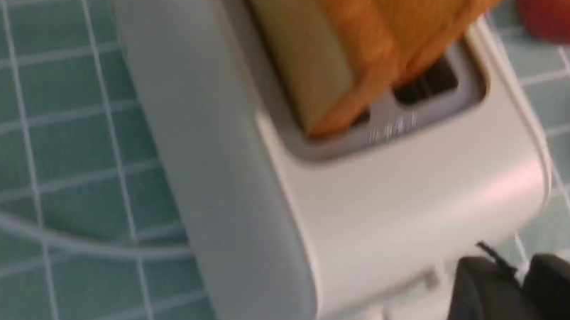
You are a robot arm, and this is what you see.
Say the depth of the surface at <109, 319>. I need it in inches. Answer: 14in
The surface at <245, 63>: how much farther than the surface at <480, 306>, in inches? Answer: 5in
How far away does the surface at <18, 291> sit from the point where this was shot, in inches? Answer: 13in
Tell me whether the surface at <509, 51> is closer to the camera than the surface at <493, 219>. Answer: No
what depth is the surface at <67, 192> at
I need it in inches. Answer: 14in
how far away is the surface at <109, 319> from the surface at <245, 63>
I need it in inches. Answer: 7in
